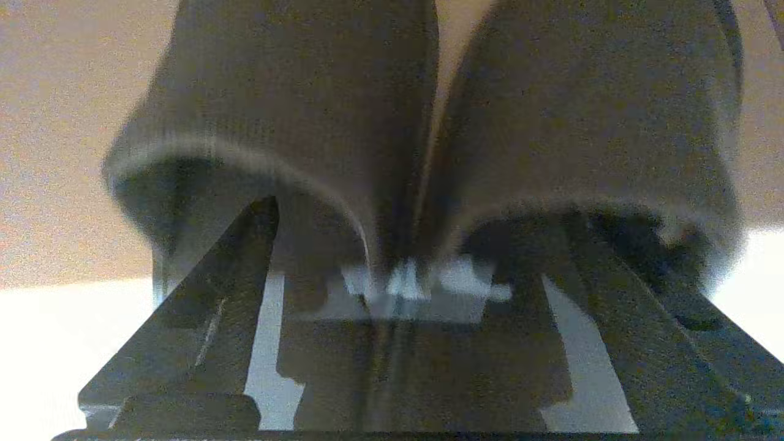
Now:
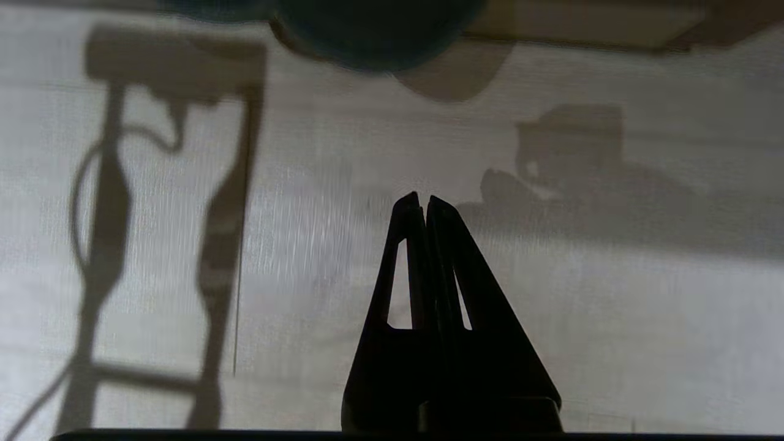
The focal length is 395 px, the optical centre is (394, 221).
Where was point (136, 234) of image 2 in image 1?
out of view
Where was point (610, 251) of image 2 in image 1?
out of view
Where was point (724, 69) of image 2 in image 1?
out of view
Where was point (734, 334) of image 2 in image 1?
out of view
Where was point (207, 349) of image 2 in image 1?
out of view
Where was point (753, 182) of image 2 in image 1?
out of view
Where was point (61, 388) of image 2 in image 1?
out of view
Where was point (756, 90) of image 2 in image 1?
out of view
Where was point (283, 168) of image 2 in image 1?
out of view
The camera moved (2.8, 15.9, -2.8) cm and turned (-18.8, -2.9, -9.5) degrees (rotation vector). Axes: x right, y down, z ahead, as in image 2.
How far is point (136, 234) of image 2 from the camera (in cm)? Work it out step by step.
Match in image 1: out of view, so can't triangulate
Estimated depth ≈ 27.6 cm
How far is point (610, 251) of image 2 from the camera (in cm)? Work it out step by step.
Match in image 1: out of view, so can't triangulate
Estimated depth ≈ 24.8 cm
